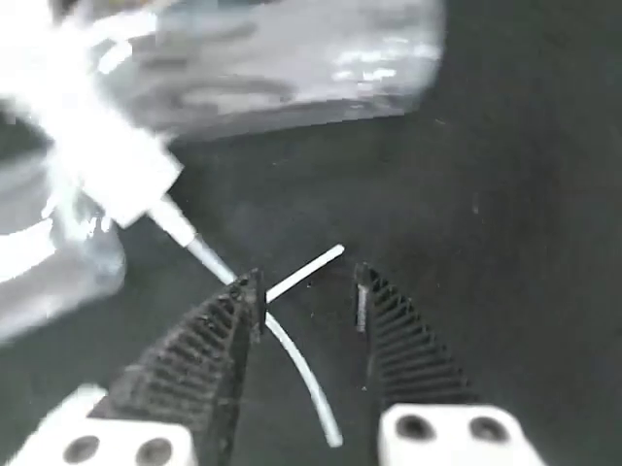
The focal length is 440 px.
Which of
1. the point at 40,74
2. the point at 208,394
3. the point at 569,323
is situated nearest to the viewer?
the point at 208,394

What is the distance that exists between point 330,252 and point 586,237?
0.110m

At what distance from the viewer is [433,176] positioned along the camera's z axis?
0.171 m

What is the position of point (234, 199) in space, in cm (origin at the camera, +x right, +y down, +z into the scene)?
(-2.6, -1.0, 16.5)

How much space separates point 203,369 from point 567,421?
17.8 cm

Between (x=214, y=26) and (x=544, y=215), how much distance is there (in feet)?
0.482

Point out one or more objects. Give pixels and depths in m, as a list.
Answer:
- thin tube (303, 271): 0.169 m

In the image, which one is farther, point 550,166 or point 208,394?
point 550,166

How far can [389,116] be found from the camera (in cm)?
16.8

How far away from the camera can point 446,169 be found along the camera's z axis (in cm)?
17.2

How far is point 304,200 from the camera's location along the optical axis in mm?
165

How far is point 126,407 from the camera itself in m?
0.083

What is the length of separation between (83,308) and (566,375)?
197 mm

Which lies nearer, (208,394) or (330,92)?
(208,394)

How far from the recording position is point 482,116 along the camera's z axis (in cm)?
17.2

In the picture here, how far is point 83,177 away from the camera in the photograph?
14.8cm

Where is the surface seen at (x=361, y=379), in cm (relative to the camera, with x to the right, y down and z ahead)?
(2.2, 6.1, 17.7)

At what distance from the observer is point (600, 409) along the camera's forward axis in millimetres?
196
